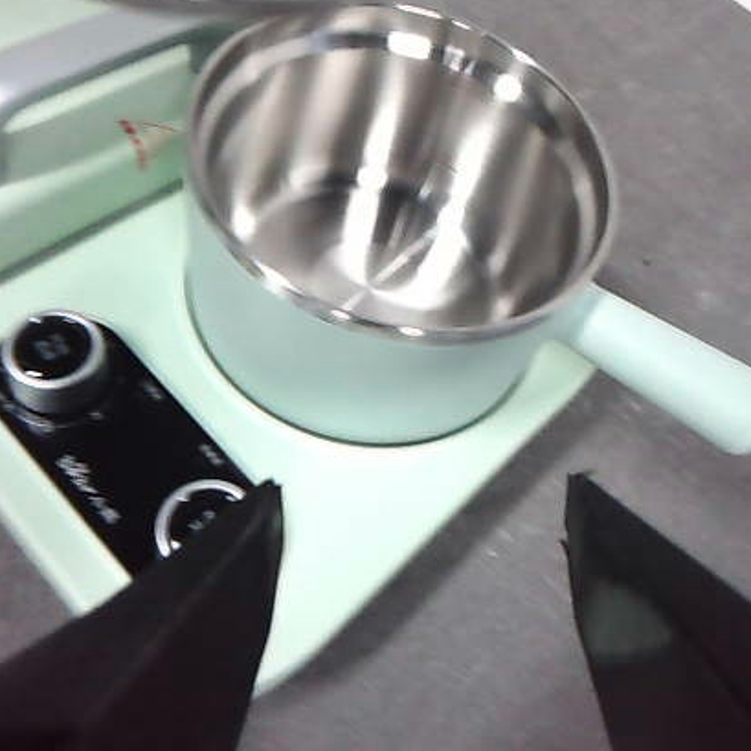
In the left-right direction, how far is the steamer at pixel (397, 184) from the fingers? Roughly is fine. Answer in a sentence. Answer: Taken left-right from the claw, the steamer at pixel (397, 184) is located 11 millimeters left.
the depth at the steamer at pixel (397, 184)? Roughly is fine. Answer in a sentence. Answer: The depth of the steamer at pixel (397, 184) is 369 millimeters.
